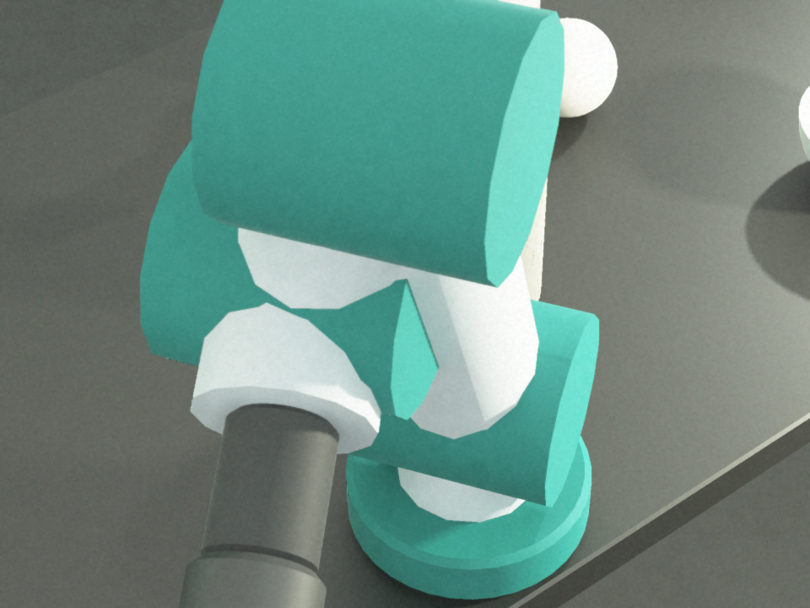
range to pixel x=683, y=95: 1.294m
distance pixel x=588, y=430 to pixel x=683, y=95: 0.329m
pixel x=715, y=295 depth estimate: 1.150m
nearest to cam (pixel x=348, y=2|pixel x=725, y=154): Pixel x=348, y=2
